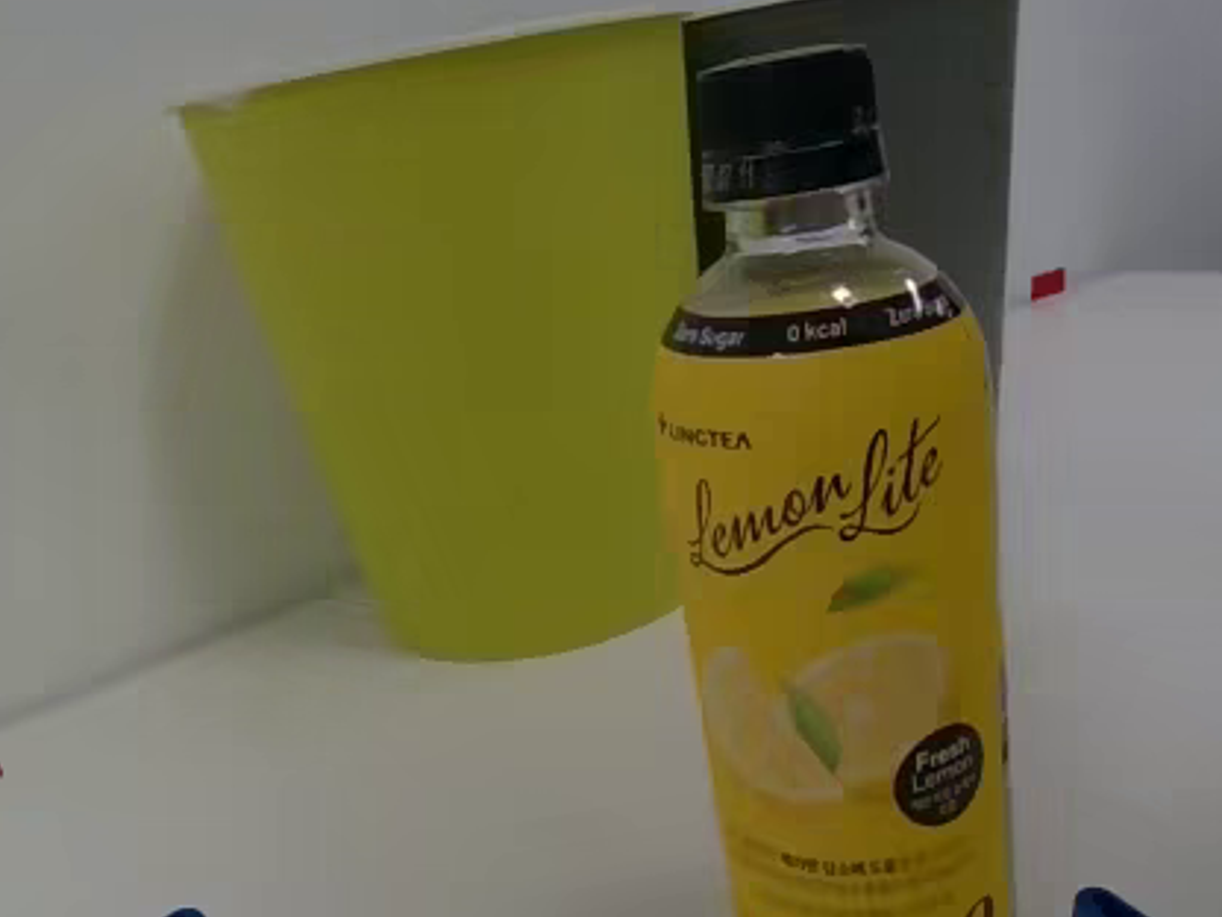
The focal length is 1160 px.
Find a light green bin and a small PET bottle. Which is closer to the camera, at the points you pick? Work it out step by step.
Light green bin: at (465, 321), depth: about 41.1 cm
Small PET bottle: at (841, 645), depth: about 20.6 cm
Comparison: 20.6 < 41.1
Closer: small PET bottle
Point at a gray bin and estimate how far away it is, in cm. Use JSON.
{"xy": [935, 104], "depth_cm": 50.4}
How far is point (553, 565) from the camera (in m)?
0.458
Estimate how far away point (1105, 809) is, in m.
0.324
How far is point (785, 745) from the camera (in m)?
0.219
